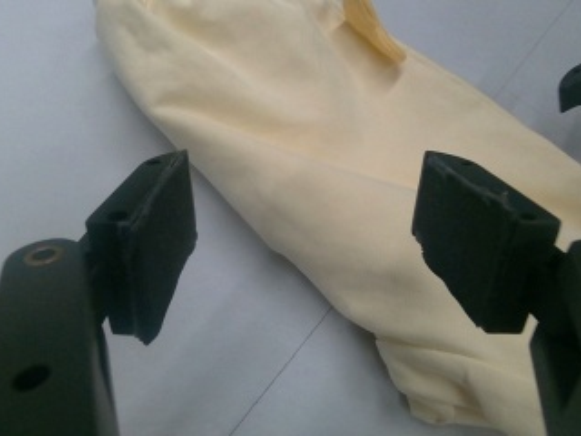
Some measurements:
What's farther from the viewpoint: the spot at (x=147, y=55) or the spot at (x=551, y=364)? The spot at (x=147, y=55) is further away.
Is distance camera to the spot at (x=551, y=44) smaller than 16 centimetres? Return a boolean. False
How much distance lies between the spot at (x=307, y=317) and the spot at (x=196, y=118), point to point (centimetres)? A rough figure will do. Estimated: 10 centimetres.
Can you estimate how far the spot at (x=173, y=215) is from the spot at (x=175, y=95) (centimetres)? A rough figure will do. ~9 centimetres
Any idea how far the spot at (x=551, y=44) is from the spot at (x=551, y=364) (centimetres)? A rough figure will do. Best guess: 33 centimetres.
